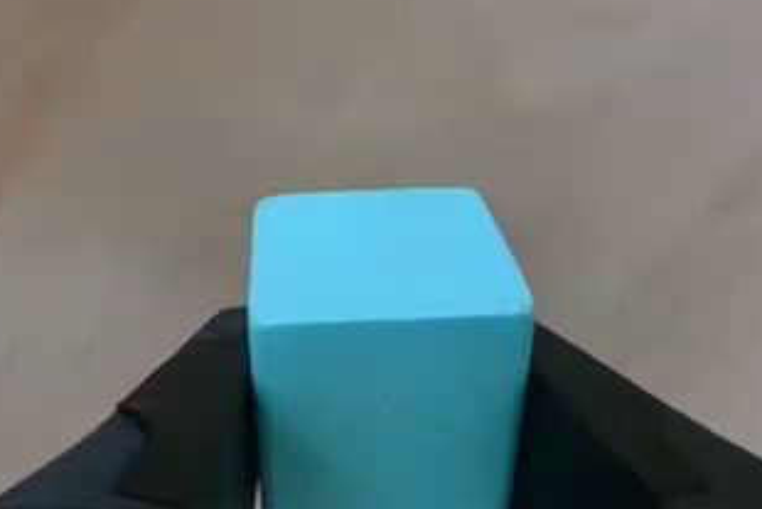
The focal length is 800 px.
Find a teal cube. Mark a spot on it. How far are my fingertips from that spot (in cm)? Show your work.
Where the fingertips would meet: pixel (376, 353), depth ≈ 11.0 cm
Teal cube: pixel (394, 318), depth ≈ 8.0 cm
Ahead = object depth − fingertip depth = 8.0 − 11.0 = -3.0 cm
Right of the fingertips ≈ -0.1 cm
Down from the fingertips ≈ -0.9 cm
Straight-line distance = √(ahead² + right² + down²) = √((-3.0)² + (-0.1)² + (-0.9)²) = 3.1 cm
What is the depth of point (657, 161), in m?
0.123
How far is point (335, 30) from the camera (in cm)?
10.8
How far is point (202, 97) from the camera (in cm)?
10.9
